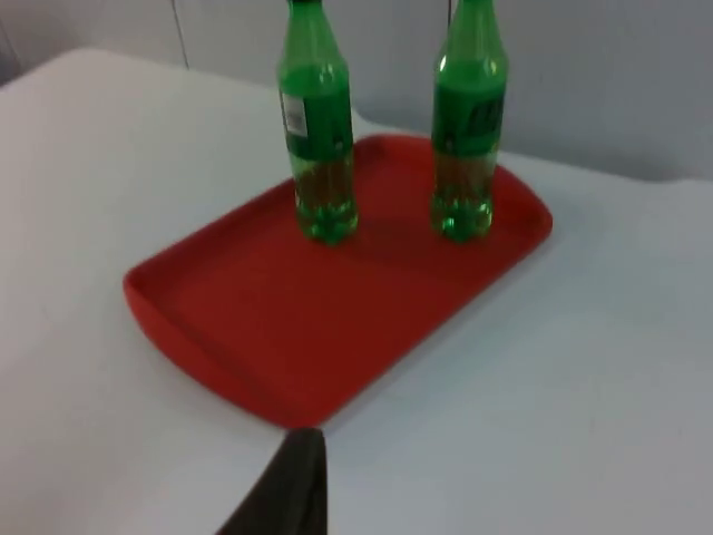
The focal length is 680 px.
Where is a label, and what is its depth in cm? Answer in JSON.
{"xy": [318, 122], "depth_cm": 57.6}
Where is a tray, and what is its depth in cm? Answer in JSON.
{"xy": [285, 322], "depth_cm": 59.3}
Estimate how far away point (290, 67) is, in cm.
55.7
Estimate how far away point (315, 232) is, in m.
0.667
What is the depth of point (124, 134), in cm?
85.7
